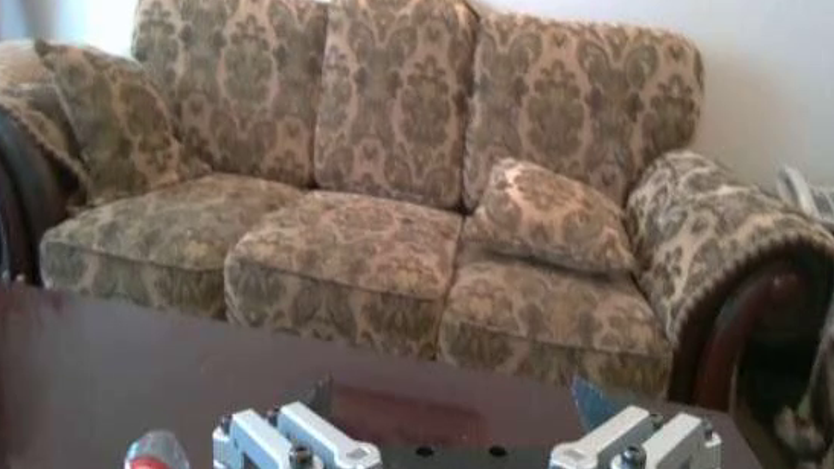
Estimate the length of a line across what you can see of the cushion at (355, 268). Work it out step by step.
Physical size ~ 54.6 cm
Edge pixels: (236, 245), (447, 287)
Size in the image = sqrt((447 - 236)**2 + (287 - 245)**2) = 215 px
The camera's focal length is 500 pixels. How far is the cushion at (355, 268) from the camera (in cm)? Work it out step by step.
Distance from the camera = focal length * physical size / size in the image = 500 * 54.6 / 215 = 127.0 cm
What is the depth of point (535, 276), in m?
1.27
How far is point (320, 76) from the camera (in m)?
1.80
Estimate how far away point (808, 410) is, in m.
1.13
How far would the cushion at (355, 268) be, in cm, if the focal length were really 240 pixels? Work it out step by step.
Distance from the camera = focal length * physical size / size in the image = 240 * 54.6 / 215 = 60.9 cm
